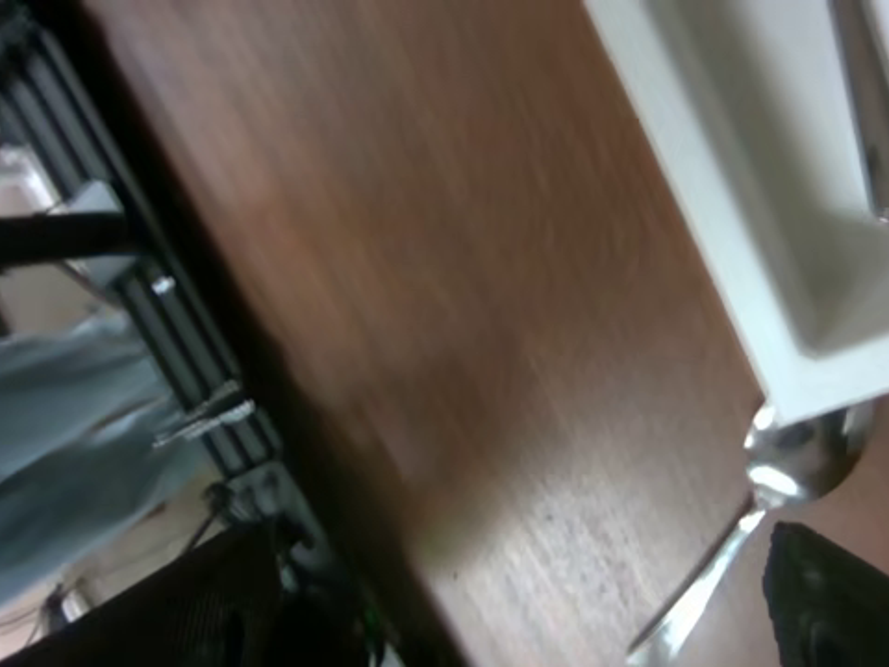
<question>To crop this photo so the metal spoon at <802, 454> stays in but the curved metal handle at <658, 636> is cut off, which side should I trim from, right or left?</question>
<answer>Left.</answer>
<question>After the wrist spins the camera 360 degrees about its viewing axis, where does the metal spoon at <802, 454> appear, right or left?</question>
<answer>Right.</answer>
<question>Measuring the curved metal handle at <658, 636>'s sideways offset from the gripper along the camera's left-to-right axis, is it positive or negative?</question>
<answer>Positive.</answer>
